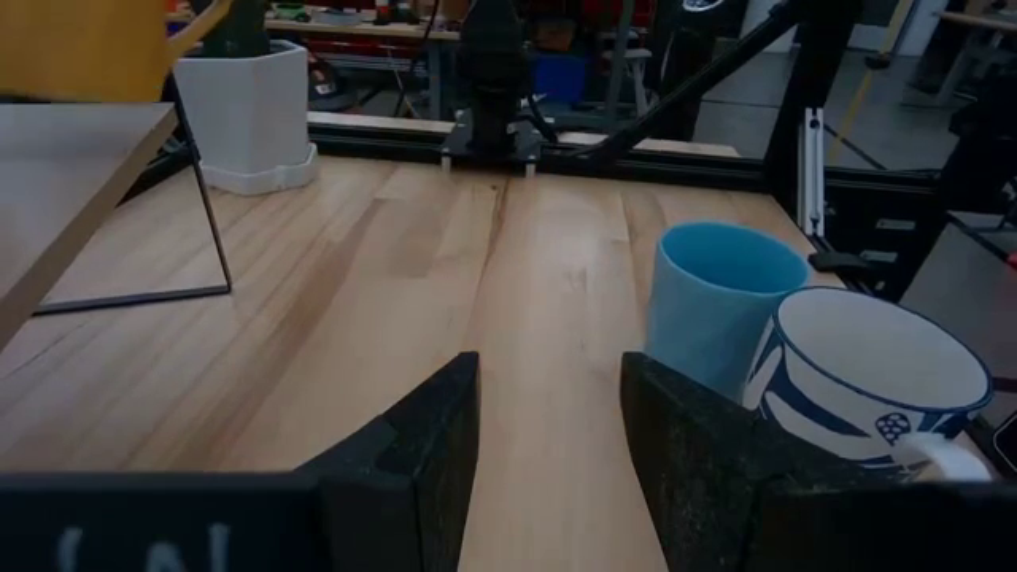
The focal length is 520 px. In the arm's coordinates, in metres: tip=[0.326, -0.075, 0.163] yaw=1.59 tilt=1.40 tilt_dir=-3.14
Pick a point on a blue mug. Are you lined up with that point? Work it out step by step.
Blue mug: at (728, 269)
Going straight down, the gripper lands: below the picture
Gap right in the picture ~ 0.143 m
Gap up in the picture ~ 0.223 m
Picture right, in the arm's axes = (cos(yaw), sin(yaw)) = (cos(1.59), sin(1.59)) = (-0.019, 1.000)
Picture up, in the arm's axes = (-sin(yaw), cos(yaw)) = (-1.000, -0.019)
Move = gap right * picture right + gap up * picture up = 0.143 * (-0.019, 1.000) + 0.223 * (-1.000, -0.019) = (-0.226, 0.139) m
New position = tip + move = (0.326, -0.075) + (-0.226, 0.139) = (0.100, 0.064) m
Length of the move = sqrt((-0.226)**2 + 0.139**2) = 0.265 m
Lined up (within 0.02 m)? 0.265 >= 0.02, so no
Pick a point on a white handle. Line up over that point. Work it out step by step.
White handle: at (924, 445)
Going straight down, the gripper lands: below the picture
Gap right in the picture ~ 0.152 m
Gap up in the picture ~ 0.053 m
Picture right, in the arm's axes = (cos(yaw), sin(yaw)) = (cos(1.59), sin(1.59)) = (-0.019, 1.000)
Picture up, in the arm's axes = (-sin(yaw), cos(yaw)) = (-1.000, -0.019)
Move = gap right * picture right + gap up * picture up = 0.152 * (-0.019, 1.000) + 0.053 * (-1.000, -0.019) = (-0.056, 0.151) m
New position = tip + move = (0.326, -0.075) + (-0.056, 0.151) = (0.270, 0.076) m
Length of the move = sqrt((-0.056)**2 + 0.151**2) = 0.161 m
Lined up before the move (within 0.02 m)? 0.161 >= 0.02, so no
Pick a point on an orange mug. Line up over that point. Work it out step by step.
Orange mug: at (89, 50)
Going straight down, the gripper lands: below the picture
Gap right in the picture ~ -0.203 m
Gap up in the picture ~ 0.166 m
Picture right, in the arm's axes = (cos(yaw), sin(yaw)) = (cos(1.59), sin(1.59)) = (-0.019, 1.000)
Picture up, in the arm's axes = (-sin(yaw), cos(yaw)) = (-1.000, -0.019)
Move = gap right * picture right + gap up * picture up = -0.203 * (-0.019, 1.000) + 0.166 * (-1.000, -0.019) = (-0.162, -0.206) m
New position = tip + move = (0.326, -0.075) + (-0.162, -0.206) = (0.164, -0.281) m
Length of the move = sqrt((-0.162)**2 + (-0.206)**2) = 0.262 m
Lined up before the move (within 0.02 m)? 0.262 >= 0.02, so no
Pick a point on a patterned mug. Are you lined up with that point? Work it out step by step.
Patterned mug: at (849, 388)
Going straight down, the gripper lands: below the picture
Gap right in the picture ~ 0.126 m
Gap up in the picture ~ 0.069 m
Picture right, in the arm's axes = (cos(yaw), sin(yaw)) = (cos(1.59), sin(1.59)) = (-0.019, 1.000)
Picture up, in the arm's axes = (-sin(yaw), cos(yaw)) = (-1.000, -0.019)
Move = gap right * picture right + gap up * picture up = 0.126 * (-0.019, 1.000) + 0.069 * (-1.000, -0.019) = (-0.071, 0.125) m
New position = tip + move = (0.326, -0.075) + (-0.071, 0.125) = (0.255, 0.050) m
Length of the move = sqrt((-0.071)**2 + 0.125**2) = 0.144 m
Lined up (within 0.02 m)? 0.144 >= 0.02, so no
